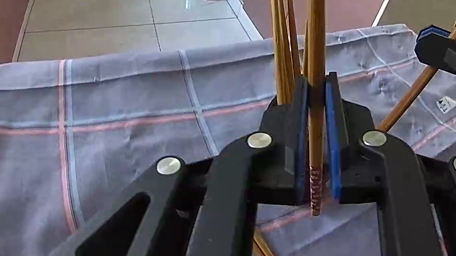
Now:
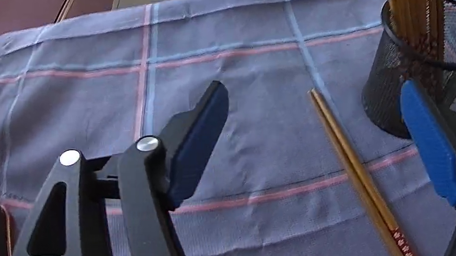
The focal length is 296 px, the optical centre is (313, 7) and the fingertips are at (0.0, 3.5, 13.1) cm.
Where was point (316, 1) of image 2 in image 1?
[214, 69]
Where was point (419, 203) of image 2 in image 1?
out of view
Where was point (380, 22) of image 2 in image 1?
[271, 94]
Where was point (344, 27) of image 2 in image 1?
[238, 98]
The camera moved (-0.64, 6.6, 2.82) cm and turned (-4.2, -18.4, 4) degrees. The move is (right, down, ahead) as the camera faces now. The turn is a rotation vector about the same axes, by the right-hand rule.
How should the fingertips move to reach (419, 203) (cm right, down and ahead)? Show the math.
Match in image 1: out of view, so can't triangulate
Depth ~ 17.6 cm
Right of the camera ~ 8.0 cm
Down from the camera ~ 14.8 cm
Offset = (right, down, depth) - fingertips = (8.0, 14.8, 17.6) - (0.0, 3.5, 13.1) = (8.0, 11.3, 4.5) cm
Between the fingers? no
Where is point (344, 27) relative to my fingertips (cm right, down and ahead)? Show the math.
Match in image 1: (238, 98)
Lens distortion: too large to triangulate
Depth ~ 33.7 cm
Right of the camera = (x - centre x) * depth / focal length = (344 - 313) * 33.7 / 296 = 3.5 cm
Down from the camera = (y - centre y) * depth / focal length = (27 - 7) * 33.7 / 296 = 2.3 cm
Offset = (right, down, depth) - fingertips = (3.5, 2.3, 33.7) - (0.0, 3.5, 13.1) = (3.5, -1.2, 20.6) cm
Between the fingers? no
